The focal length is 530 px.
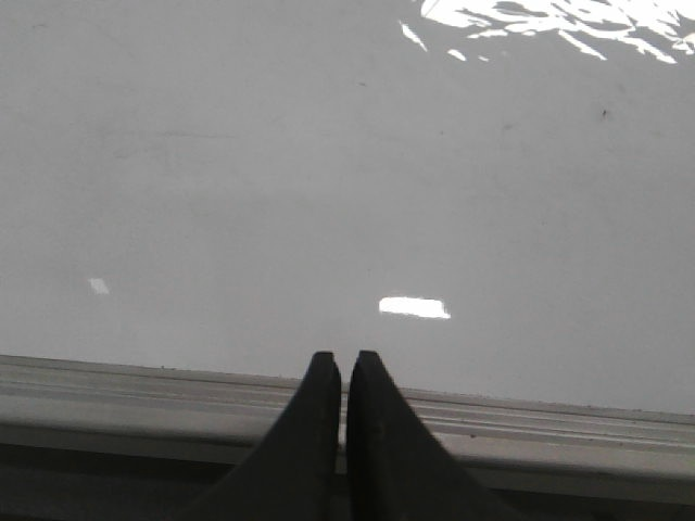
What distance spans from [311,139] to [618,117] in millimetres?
97

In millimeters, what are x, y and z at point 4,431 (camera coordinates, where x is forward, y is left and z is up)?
(157, 100, -56)

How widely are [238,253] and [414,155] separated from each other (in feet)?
0.208

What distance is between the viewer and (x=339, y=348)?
169 millimetres

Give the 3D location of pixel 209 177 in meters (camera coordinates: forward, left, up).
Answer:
(0.169, 0.044, 0.019)

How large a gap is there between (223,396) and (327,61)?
4.32 inches

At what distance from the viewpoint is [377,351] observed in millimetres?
169

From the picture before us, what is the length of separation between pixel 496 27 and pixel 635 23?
0.145 ft

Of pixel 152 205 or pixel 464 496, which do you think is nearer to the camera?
pixel 464 496

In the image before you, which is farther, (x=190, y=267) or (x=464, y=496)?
(x=190, y=267)

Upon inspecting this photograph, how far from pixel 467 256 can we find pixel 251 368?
0.250ft

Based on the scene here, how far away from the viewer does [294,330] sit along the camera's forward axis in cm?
16.8

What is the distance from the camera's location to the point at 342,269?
0.168 meters

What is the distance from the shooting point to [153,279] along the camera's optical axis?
0.549 feet

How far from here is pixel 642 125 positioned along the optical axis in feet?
0.557

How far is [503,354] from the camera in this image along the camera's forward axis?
16.7cm

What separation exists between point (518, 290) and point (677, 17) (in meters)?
0.101

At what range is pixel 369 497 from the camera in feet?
0.224

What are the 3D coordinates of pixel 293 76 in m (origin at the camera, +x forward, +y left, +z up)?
(0.170, 0.017, 0.052)

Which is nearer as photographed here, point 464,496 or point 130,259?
point 464,496

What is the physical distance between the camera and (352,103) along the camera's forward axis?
17.0 cm
